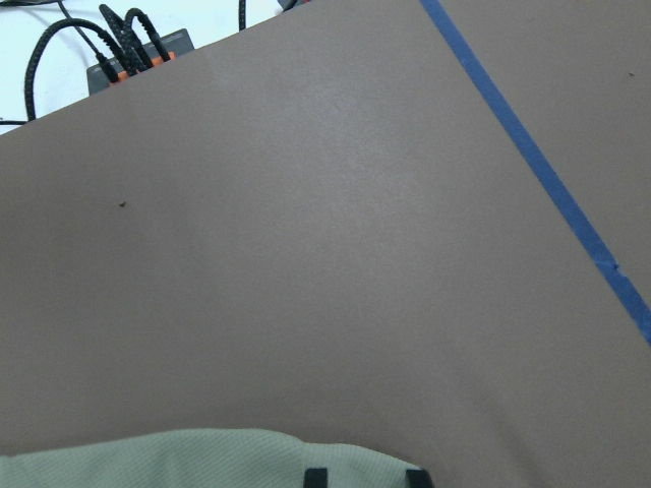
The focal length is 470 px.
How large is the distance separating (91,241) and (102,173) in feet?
0.137

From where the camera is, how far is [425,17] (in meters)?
0.291

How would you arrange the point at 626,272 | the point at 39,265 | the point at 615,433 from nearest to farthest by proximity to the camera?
the point at 615,433 < the point at 626,272 < the point at 39,265

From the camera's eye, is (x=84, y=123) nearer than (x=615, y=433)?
No

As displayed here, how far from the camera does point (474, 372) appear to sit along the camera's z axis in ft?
0.738

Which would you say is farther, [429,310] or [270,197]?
[270,197]

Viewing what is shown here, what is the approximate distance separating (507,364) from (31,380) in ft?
0.781

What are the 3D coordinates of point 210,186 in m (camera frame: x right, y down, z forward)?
(-0.066, -0.032, 0.266)

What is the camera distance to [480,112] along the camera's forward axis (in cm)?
26.8

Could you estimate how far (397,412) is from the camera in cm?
22.2

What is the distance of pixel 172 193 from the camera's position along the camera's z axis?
0.875ft

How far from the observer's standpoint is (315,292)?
24.2 centimetres

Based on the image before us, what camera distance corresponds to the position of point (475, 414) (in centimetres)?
21.9

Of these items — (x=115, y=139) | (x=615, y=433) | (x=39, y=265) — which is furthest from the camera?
(x=115, y=139)

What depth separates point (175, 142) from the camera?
0.908ft

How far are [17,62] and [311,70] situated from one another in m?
0.325

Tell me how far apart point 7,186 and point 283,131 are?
0.543 ft

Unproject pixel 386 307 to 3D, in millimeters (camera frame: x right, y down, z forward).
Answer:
(30, 33, 237)

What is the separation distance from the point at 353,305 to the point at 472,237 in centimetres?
7.2

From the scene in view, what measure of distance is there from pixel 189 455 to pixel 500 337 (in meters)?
0.158

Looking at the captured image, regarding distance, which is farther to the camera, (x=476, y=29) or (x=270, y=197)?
(x=476, y=29)

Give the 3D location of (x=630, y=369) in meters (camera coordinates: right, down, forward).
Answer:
(0.142, 0.060, 0.220)

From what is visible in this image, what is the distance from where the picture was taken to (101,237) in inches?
10.29
